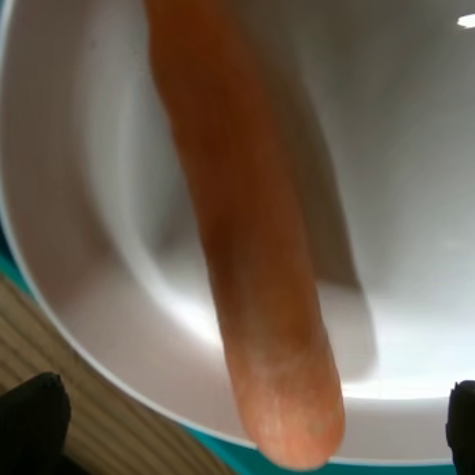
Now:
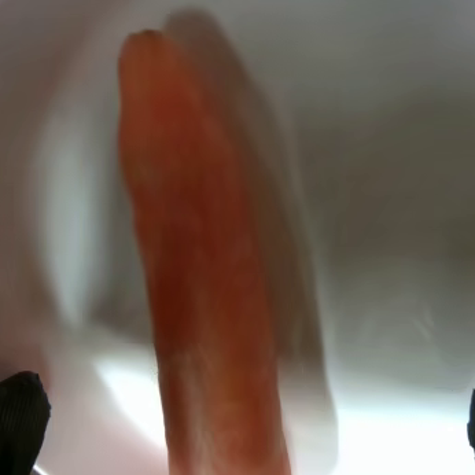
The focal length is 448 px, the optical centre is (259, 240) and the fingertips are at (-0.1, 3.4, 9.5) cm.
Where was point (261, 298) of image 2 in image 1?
[299, 211]
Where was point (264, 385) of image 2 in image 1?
[305, 301]
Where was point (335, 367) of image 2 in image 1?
[370, 279]
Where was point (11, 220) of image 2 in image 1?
[68, 158]
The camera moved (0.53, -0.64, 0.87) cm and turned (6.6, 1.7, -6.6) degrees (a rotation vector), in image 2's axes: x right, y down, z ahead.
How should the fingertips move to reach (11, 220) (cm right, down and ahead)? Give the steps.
In image 1: (68, 158)
Lens distortion: small
Corrected for the turn = (68, 158) rotated by (-6.6, -1.7, 6.6) degrees = (63, 188)
Disparity in x = 63 − 11 = 52 px
Pixels from centre = 63 − 259 = -196 px
Depth = (focal length × move right − pixels from centre × move ahead) ÷ disparity = (448 × 0.53 − (-196) × 0.87) ÷ 52 = (237.44 − (-170.52)) ÷ 52 = 407.96 ÷ 52 = 7.8 cm
Right of the camera = (x − centre x) × depth ÷ focal length = (11 − 259) × 7.8 ÷ 448 = -4.3 cm
Down from the camera = (y − centre y) × depth ÷ focal length = (220 − 240) × 7.8 ÷ 448 = -0.3 cm
Offset = (right, down, depth) − fingertips = (-4.3, -0.3, 7.8) − (-0.1, 3.4, 9.5) = (-4.2, -3.7, -1.7) cm
Between the fingers? no
